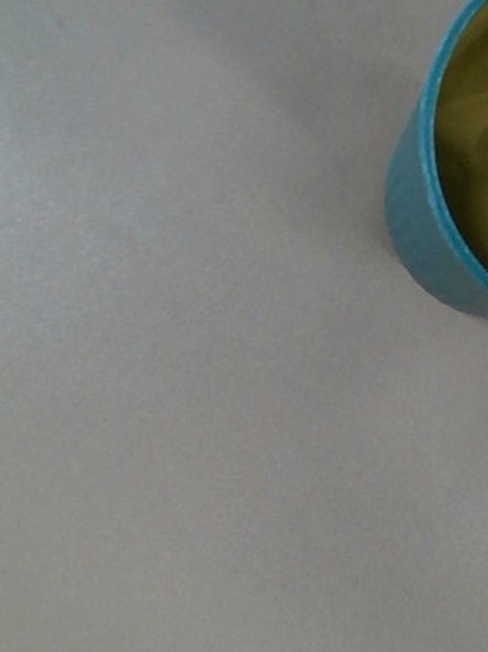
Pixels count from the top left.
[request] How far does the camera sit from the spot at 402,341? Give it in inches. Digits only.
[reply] 9.6
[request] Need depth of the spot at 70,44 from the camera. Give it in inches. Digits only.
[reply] 9.4
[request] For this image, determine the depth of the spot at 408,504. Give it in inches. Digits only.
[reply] 9.8
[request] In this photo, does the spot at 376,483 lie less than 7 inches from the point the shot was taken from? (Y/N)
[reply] N
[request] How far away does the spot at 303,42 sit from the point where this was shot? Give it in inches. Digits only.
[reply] 9.4
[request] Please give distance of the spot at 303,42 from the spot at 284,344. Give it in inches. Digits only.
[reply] 4.0
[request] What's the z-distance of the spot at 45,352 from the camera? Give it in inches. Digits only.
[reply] 9.8
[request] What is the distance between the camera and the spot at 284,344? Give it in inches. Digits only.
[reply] 9.7
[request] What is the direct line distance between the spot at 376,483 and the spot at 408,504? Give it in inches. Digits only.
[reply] 0.5
